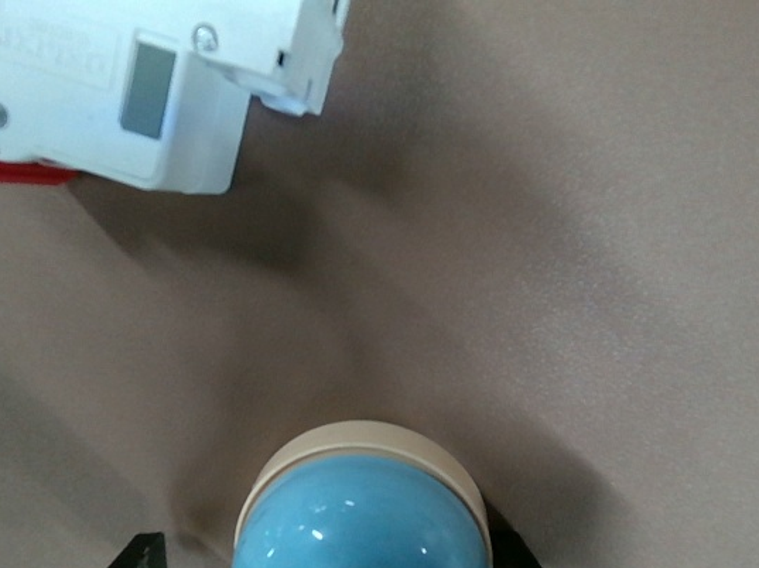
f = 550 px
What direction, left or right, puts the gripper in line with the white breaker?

left

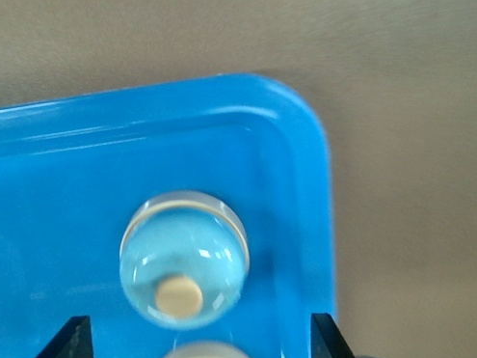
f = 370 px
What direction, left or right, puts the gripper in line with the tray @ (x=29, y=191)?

left

